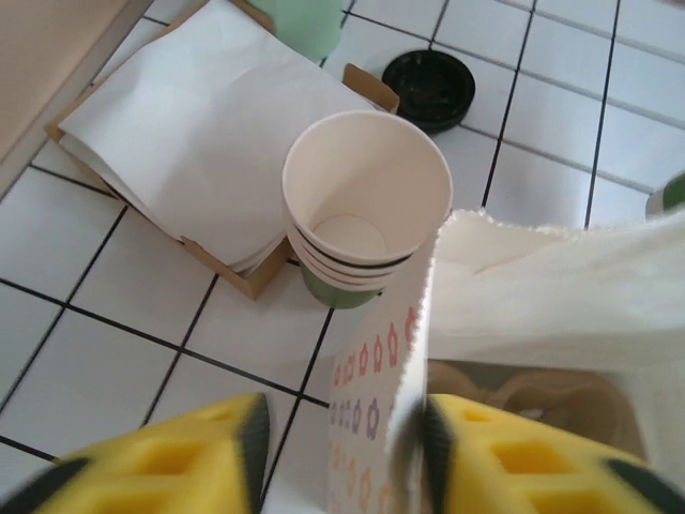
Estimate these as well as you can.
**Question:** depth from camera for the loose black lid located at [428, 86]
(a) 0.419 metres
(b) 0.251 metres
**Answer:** a

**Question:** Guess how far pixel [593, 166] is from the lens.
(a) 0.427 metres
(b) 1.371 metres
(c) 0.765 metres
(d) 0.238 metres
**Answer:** a

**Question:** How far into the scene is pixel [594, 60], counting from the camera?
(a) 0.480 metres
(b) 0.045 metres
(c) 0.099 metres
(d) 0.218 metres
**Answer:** a

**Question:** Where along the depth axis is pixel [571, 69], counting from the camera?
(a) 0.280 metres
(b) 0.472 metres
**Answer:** b

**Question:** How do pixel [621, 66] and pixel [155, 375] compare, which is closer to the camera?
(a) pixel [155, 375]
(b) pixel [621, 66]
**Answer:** a

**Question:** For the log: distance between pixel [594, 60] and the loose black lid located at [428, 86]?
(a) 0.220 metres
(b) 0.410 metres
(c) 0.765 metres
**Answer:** a

